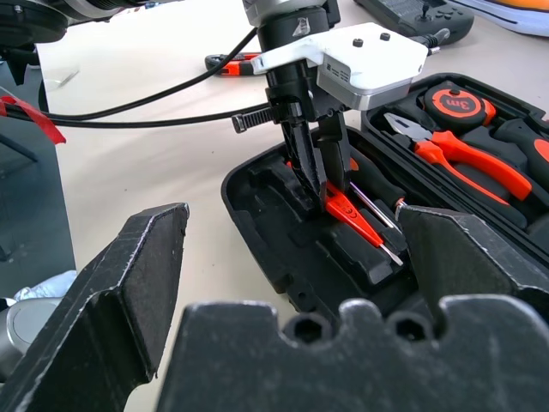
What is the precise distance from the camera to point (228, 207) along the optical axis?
248mm

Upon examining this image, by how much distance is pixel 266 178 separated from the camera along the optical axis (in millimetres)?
285

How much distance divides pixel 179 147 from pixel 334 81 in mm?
204

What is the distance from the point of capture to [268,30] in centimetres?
20.6

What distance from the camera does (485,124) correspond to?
1.027ft

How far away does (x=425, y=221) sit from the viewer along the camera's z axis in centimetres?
8.7

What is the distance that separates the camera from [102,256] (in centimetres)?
6.5

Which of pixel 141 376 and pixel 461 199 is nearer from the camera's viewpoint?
pixel 141 376

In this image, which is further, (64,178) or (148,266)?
(64,178)

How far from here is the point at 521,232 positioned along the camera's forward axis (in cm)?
22.5

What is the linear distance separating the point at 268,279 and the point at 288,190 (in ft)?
0.265

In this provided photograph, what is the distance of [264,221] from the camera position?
0.263 m

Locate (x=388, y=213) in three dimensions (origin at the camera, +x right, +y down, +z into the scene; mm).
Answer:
(85, 5, 251)

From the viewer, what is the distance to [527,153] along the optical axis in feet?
0.889

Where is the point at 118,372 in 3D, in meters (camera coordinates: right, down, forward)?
(-0.029, 0.031, 0.062)

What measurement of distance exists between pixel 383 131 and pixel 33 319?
0.400m

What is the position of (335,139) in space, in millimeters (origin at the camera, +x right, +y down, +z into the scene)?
(46, -49, 249)

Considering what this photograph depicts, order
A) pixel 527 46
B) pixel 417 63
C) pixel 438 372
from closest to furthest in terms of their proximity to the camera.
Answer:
pixel 438 372
pixel 417 63
pixel 527 46

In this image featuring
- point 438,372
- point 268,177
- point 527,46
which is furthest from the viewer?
point 527,46

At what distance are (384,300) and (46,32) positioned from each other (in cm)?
31.2

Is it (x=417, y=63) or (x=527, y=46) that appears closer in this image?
(x=417, y=63)

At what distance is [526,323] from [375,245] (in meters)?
0.189

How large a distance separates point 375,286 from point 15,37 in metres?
0.313
